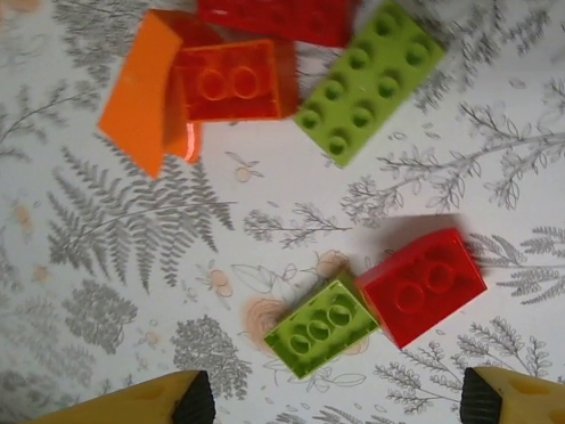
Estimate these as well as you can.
> Does the claw lie to the right of the red brick at column 420, row 285 here? Answer in JSON.
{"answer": false}
> Which way across the photo must the green brick at column 320, row 328 be dragged so that it reaches the red brick at column 420, row 285? Answer right or left. Answer in JSON.
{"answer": "right"}
